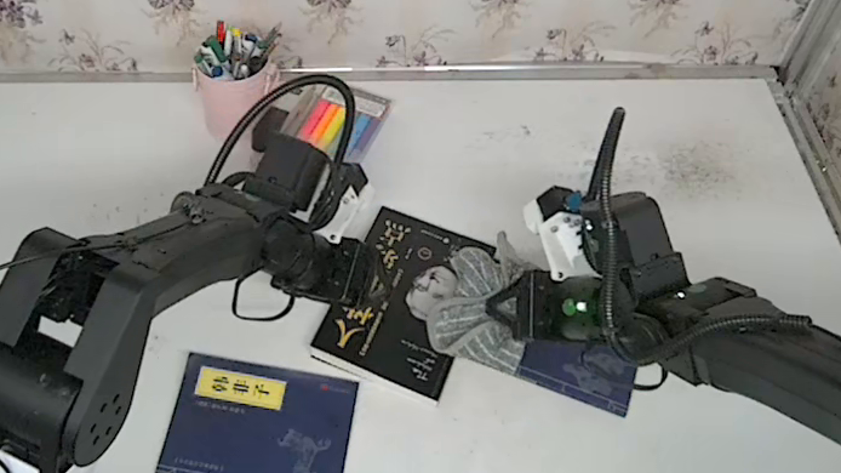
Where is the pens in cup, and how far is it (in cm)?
(229, 55), 112.3 cm
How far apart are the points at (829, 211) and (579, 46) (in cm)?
39.2
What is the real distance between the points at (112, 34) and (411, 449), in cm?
69.2
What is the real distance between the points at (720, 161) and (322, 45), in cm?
55.5
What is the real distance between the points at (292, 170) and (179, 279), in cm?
21.7
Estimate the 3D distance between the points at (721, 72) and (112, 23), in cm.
86.9
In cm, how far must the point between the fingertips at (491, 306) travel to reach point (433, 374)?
9.8
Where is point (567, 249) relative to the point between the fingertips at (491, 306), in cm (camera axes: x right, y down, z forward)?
6.3, -6.5, -6.4
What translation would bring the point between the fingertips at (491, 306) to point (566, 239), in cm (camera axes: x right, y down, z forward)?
6.2, -7.4, -6.2
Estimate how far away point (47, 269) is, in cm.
55.6
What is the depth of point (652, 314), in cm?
68.2
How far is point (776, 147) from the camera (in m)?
1.170
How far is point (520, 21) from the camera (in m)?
1.243
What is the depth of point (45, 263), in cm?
55.6
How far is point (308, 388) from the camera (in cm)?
92.9
